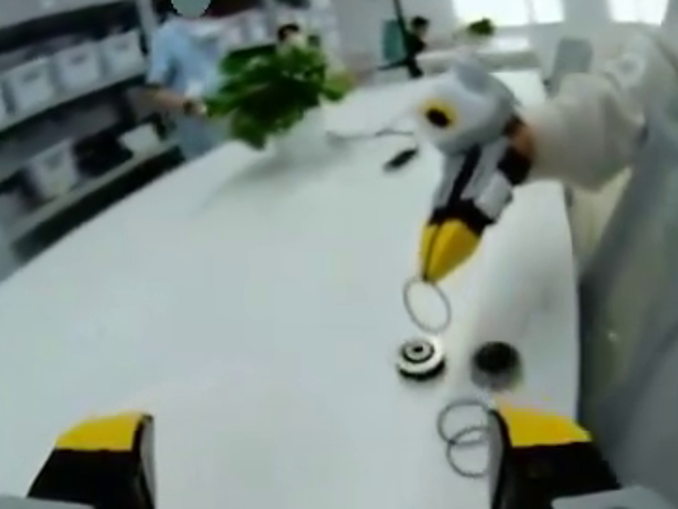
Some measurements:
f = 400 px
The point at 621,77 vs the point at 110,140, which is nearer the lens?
the point at 621,77

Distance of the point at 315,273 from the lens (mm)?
509 millimeters

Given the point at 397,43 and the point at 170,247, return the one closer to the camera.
the point at 170,247

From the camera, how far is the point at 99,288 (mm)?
613 millimeters

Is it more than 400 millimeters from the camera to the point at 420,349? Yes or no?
no

